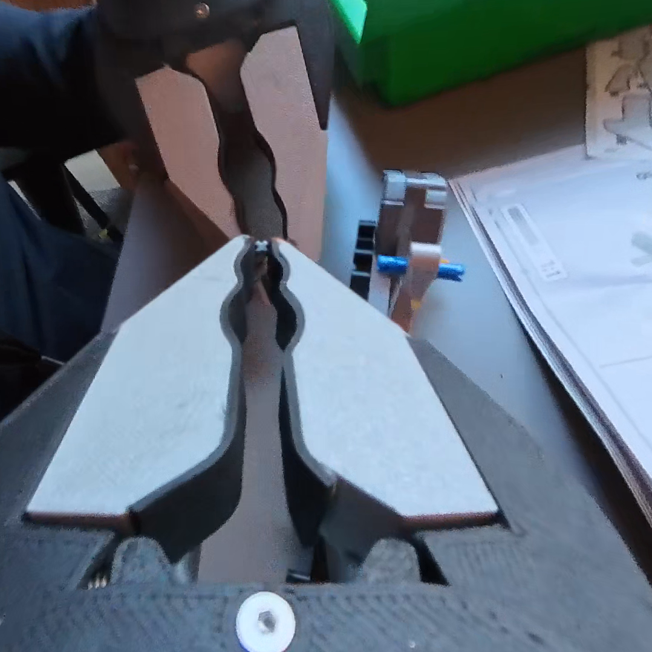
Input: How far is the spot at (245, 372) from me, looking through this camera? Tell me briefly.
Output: It's 217 millimetres away.
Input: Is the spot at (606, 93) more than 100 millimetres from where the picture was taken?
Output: Yes.
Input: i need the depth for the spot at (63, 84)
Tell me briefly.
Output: I'd estimate 316 millimetres.
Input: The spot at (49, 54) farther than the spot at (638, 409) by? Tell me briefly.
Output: I'd say 131 millimetres.
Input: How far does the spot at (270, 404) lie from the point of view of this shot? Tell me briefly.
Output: Looks like 209 millimetres.
